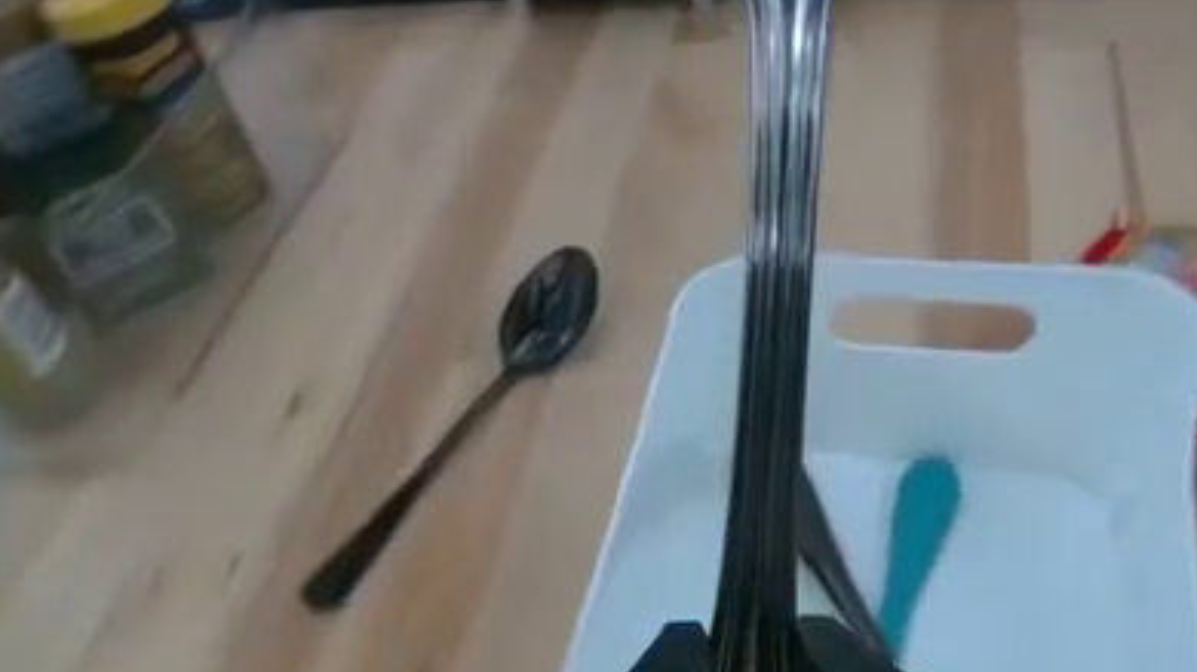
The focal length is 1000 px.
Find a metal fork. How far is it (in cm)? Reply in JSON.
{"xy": [781, 10], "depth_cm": 8.6}
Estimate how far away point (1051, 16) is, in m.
0.501
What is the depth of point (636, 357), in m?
0.388
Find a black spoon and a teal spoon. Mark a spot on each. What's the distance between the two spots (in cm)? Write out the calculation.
Black spoon: pixel (550, 308), depth ~ 38.5 cm
Teal spoon: pixel (931, 489), depth ~ 32.1 cm
Offset in the image plane ~ 14.8 cm
Depth offset = 38.5 - 32.1 = 6.4 cm
Straight-line distance = sqrt(offset in the image plane**2 + depth offset**2) = sqrt(14.8**2 + 6.4**2) = 16.1 cm
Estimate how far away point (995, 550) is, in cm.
30.8
